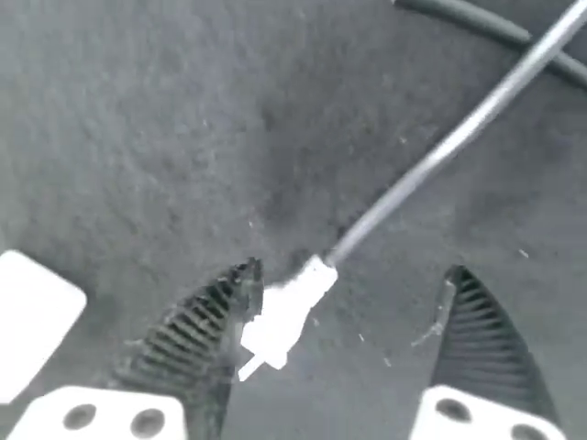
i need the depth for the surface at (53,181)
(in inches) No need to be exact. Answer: 5
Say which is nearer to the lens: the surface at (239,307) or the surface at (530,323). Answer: surface at (239,307)
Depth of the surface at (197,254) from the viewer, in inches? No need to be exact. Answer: 6
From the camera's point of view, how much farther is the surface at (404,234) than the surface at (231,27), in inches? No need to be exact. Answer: 1
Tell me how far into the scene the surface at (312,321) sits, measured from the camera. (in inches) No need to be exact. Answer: 6
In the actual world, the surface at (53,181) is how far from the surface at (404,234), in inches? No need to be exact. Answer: 5
